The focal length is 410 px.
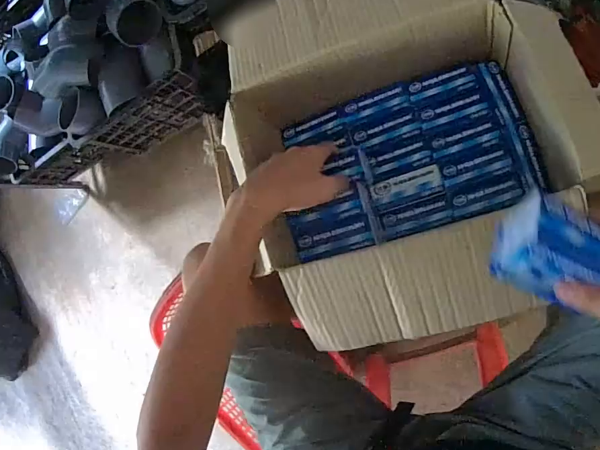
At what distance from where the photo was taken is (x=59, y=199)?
4.050 feet

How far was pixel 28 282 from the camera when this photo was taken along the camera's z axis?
1324 mm

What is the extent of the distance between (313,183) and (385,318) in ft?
0.533

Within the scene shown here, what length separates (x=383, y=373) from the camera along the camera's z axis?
2.604ft

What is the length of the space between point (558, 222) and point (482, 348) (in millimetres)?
544

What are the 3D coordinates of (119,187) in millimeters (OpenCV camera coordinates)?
(-538, -108, 1141)

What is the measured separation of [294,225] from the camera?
0.525 m

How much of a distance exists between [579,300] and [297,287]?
28.1 centimetres

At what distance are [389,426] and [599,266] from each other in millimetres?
320

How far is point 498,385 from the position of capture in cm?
44.7

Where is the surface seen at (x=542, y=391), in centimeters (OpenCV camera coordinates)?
(27.9, 19.9, 39.4)

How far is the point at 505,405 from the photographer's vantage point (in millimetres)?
416

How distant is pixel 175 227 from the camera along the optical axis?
110.1 centimetres

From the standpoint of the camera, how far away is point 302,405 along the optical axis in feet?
1.499

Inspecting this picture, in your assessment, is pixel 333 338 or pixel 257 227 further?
pixel 333 338

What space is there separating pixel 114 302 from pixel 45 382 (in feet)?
2.168

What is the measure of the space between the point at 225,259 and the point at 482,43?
41.4 centimetres

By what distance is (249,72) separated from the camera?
48.2 centimetres

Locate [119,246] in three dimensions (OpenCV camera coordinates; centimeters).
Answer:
(-55.2, 6.7, 117.4)
